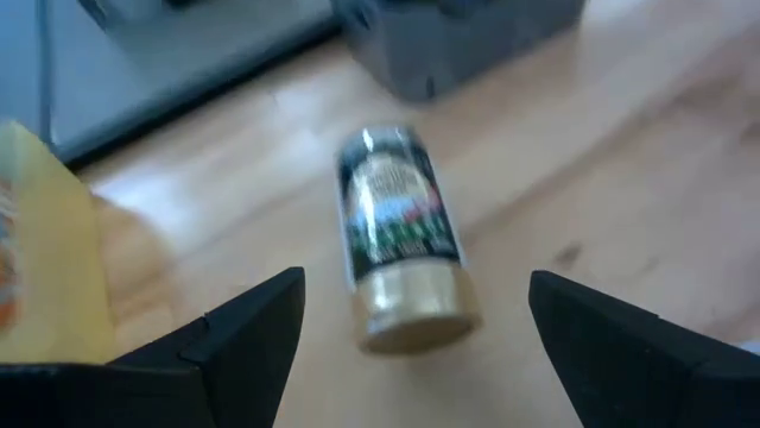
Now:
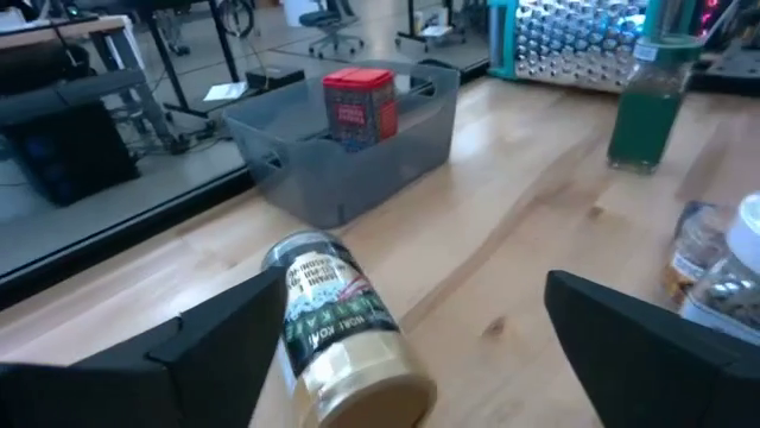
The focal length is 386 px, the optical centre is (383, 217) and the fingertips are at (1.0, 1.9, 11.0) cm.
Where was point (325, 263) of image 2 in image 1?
[397, 172]
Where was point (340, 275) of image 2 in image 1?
[410, 189]
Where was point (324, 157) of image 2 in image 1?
[416, 23]
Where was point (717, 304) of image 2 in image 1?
out of view
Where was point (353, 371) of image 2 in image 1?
[404, 300]
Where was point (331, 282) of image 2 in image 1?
[400, 197]
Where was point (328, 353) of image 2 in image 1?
[385, 273]
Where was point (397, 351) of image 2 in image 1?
[449, 288]
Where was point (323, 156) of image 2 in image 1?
[415, 22]
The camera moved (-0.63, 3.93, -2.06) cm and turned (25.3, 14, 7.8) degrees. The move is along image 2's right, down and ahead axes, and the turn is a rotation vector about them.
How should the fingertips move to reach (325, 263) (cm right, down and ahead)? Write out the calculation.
Same point in image 1: (397, 172)
Lens distortion: small
With the camera's turn undone = (397, 172) rotated by (-25.3, -14, -7.8) degrees = (304, 354)
Parallax in y = 354 − 263 = 91 px
Pixels from centre = 354 − 217 = 137 px
Depth = (focal length × move down − pixels from centre × move ahead) / parallax = (386 × 3.93 − 137 × (-2.06)) / 91 = (1516.98 − (-282.22)) / 91 = 1799.2 / 91 = 19.8 cm
Right of the camera = (x − centre x) × depth / focal length = (325 − 383) × 19.8 / 386 = -3.0 cm
Down from the camera = (y − centre y) × depth / focal length = (263 − 217) × 19.8 / 386 = 2.4 cm
Offset = (right, down, depth) − fingertips = (-3.0, 2.4, 19.8) − (1.0, 1.9, 11.0) = (-4.0, 0.5, 8.8) cm
Would closing now pinch that exact spot? no
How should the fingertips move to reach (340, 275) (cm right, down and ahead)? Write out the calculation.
Same point in image 1: (410, 189)
Lens distortion: small
With the camera's turn undone = (410, 189) rotated by (-25.3, -14, -7.8) degrees = (320, 371)
Parallax in y = 371 − 275 = 96 px
Pixels from centre = 371 − 217 = 154 px
Depth = (focal length × move down − pixels from centre × move ahead) / parallax = (386 × 3.93 − 154 × (-2.06)) / 96 = (1516.98 − (-317.24)) / 96 = 1834.22 / 96 = 19.1 cm
Right of the camera = (x − centre x) × depth / focal length = (340 − 383) × 19.1 / 386 = -2.1 cm
Down from the camera = (y − centre y) × depth / focal length = (275 − 217) × 19.1 / 386 = 2.9 cm
Offset = (right, down, depth) − fingertips = (-2.1, 2.9, 19.1) − (1.0, 1.9, 11.0) = (-3.1, 1.0, 8.1) cm
Would closing now pinch that exact spot? no
